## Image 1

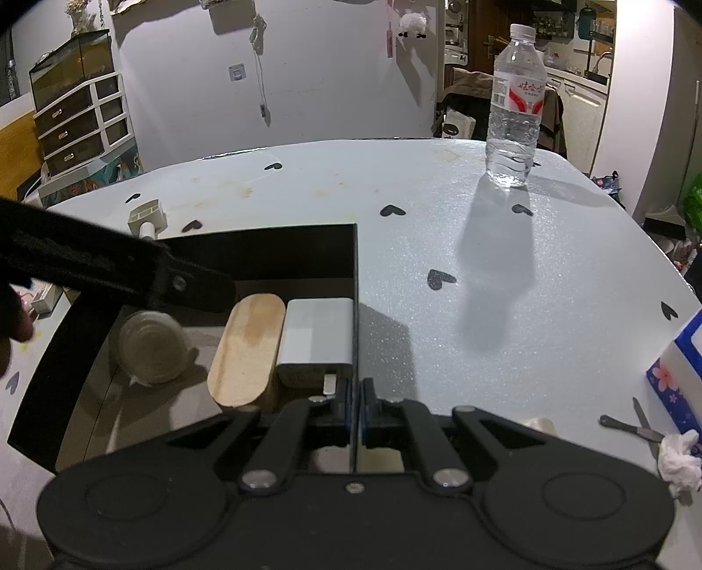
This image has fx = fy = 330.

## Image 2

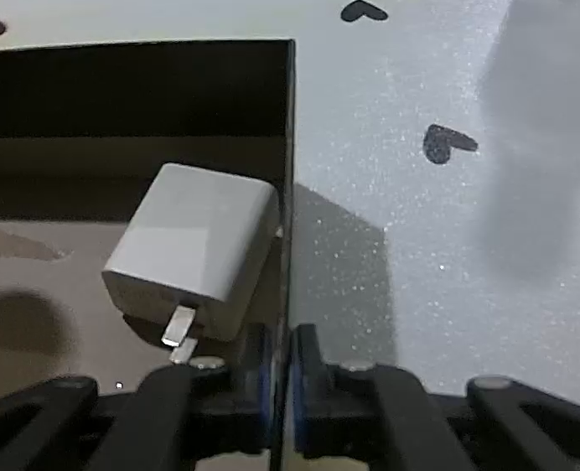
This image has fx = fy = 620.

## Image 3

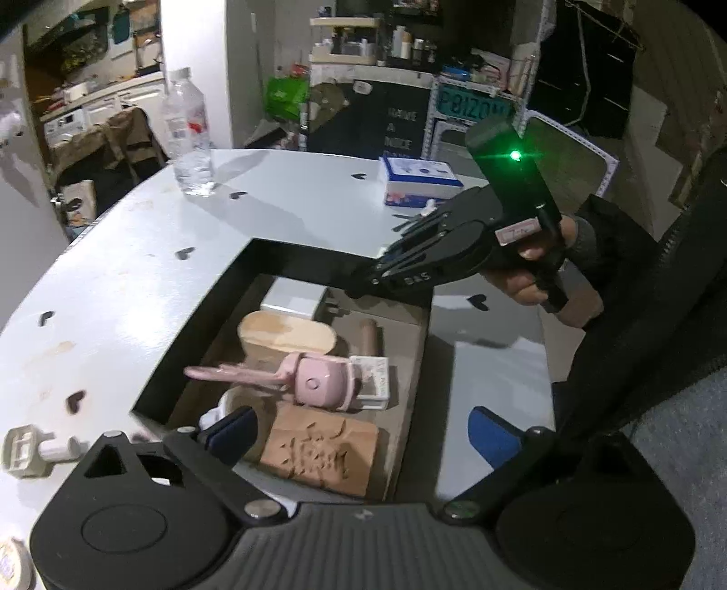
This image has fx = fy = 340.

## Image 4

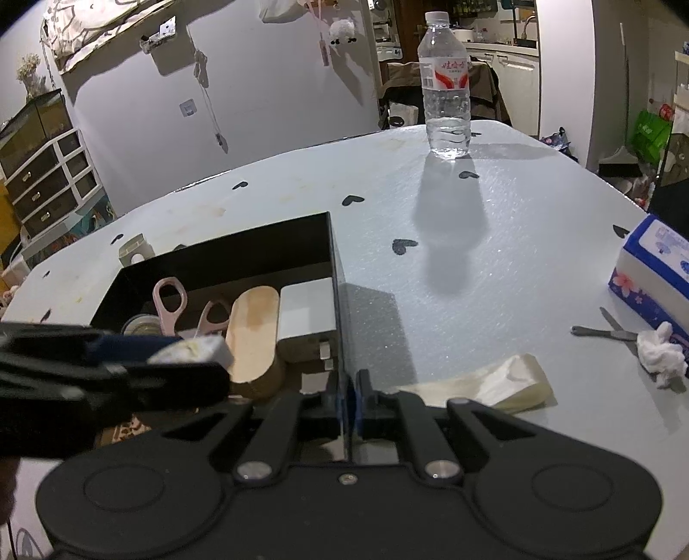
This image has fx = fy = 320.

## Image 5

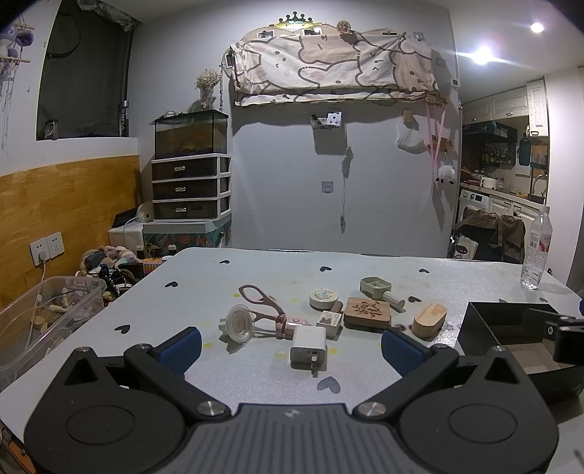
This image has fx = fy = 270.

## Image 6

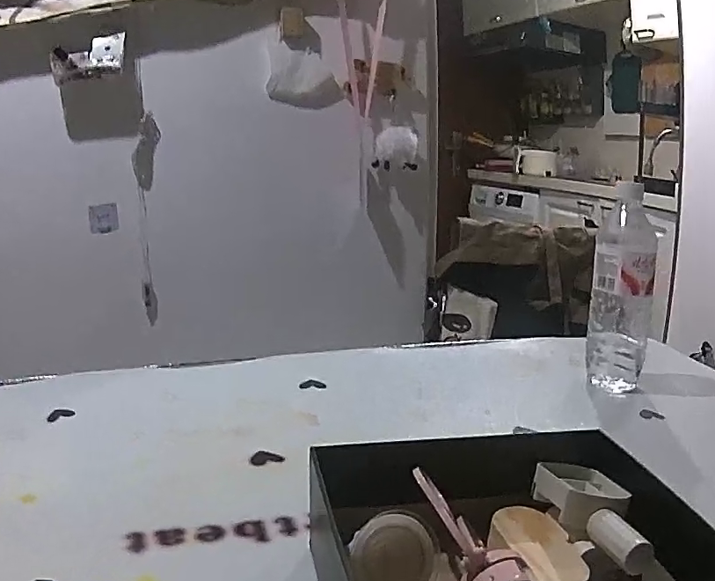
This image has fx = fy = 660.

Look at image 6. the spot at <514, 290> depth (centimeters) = 137.4
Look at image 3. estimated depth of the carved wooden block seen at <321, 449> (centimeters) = 22.4
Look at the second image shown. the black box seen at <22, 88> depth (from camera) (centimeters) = 21.9
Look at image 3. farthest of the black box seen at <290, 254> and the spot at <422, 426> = black box seen at <290, 254>
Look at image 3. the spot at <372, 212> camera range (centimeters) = 47.2
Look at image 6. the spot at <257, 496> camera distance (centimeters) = 44.7
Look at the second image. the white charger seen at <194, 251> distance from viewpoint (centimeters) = 19.6
